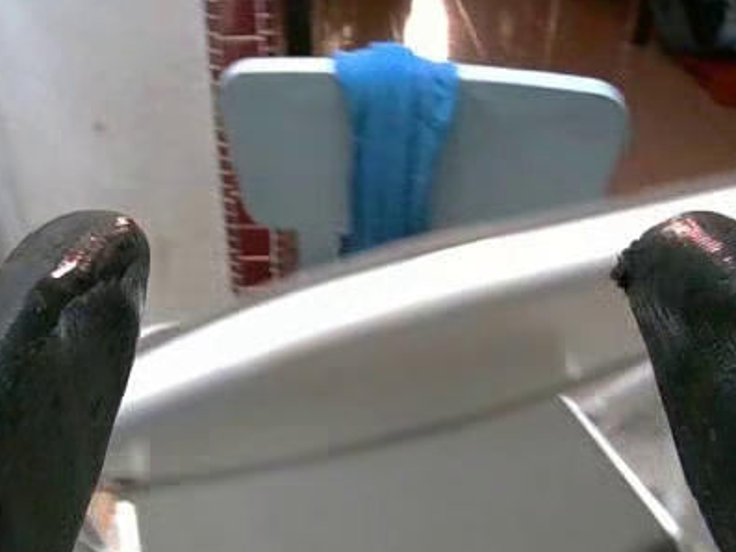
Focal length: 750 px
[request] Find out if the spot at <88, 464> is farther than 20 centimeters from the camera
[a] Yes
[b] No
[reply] [b] No
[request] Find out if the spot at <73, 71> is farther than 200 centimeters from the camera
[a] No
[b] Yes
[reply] [a] No
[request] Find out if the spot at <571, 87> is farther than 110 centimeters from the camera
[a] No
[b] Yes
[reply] [a] No
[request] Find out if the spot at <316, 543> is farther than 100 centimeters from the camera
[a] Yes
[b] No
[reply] [b] No
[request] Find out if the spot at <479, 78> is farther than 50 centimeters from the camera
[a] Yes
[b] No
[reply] [a] Yes
